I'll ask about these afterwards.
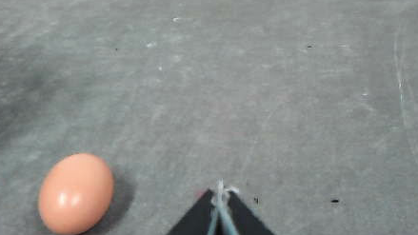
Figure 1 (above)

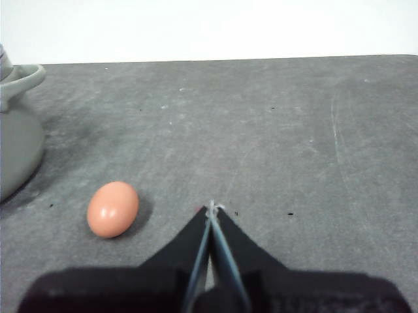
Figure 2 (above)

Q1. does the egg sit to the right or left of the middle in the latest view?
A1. left

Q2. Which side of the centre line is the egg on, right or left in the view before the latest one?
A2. left

